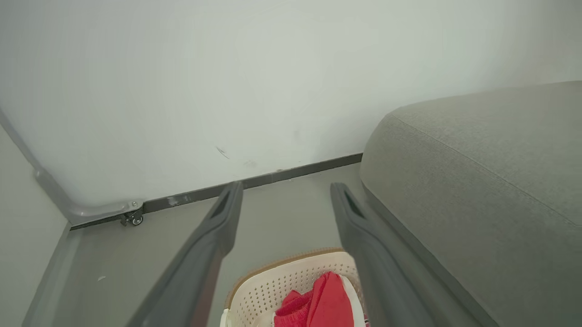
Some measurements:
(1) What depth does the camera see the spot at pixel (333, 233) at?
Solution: 70 cm
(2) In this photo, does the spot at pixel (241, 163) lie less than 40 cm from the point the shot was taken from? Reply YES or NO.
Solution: NO
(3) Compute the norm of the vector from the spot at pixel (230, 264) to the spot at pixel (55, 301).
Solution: 44 cm
